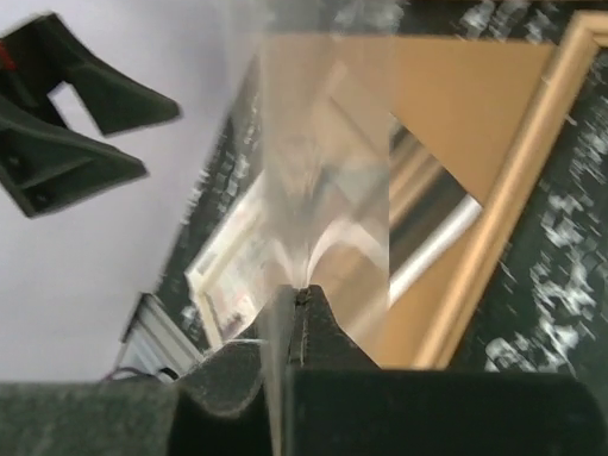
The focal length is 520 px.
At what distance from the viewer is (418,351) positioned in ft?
1.58

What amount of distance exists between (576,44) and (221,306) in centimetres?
52.4

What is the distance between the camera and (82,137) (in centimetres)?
33.9

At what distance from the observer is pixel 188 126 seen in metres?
0.82

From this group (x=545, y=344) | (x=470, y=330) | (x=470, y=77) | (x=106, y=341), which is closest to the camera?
(x=545, y=344)

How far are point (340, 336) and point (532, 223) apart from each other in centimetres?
38.9

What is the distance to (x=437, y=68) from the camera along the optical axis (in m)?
0.55

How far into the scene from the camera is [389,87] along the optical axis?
595mm

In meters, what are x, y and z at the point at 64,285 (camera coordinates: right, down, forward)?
(-0.364, 0.087, 0.797)

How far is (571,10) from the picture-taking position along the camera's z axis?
0.46 metres

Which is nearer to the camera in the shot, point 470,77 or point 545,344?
point 545,344

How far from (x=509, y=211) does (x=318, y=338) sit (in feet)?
1.29

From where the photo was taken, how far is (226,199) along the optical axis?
2.563 ft

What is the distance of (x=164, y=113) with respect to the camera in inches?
16.48

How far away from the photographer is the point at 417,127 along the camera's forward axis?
0.55m

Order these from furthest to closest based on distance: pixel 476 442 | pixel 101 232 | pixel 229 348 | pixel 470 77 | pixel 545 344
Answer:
pixel 101 232, pixel 470 77, pixel 545 344, pixel 229 348, pixel 476 442

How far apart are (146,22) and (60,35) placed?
375 millimetres

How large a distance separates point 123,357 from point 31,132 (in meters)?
0.65

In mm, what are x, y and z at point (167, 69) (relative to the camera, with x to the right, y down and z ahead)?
(-202, -235, 775)

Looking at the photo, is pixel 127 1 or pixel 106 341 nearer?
pixel 127 1

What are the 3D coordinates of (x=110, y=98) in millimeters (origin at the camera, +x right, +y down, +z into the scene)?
(-154, -103, 417)

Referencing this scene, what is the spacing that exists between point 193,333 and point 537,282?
0.50 m
